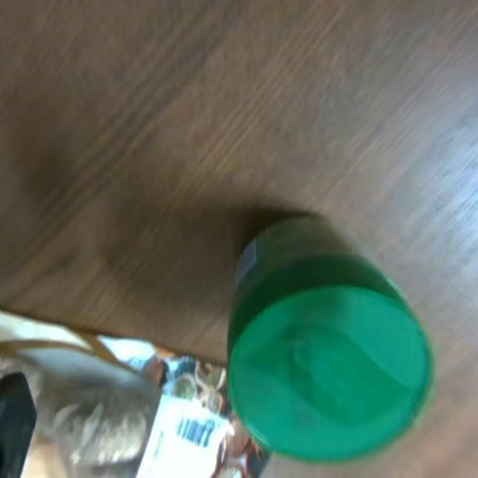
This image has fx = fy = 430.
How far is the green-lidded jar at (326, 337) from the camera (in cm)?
13.2
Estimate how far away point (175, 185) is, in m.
0.20
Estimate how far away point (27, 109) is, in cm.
18.8
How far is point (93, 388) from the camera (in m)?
0.21
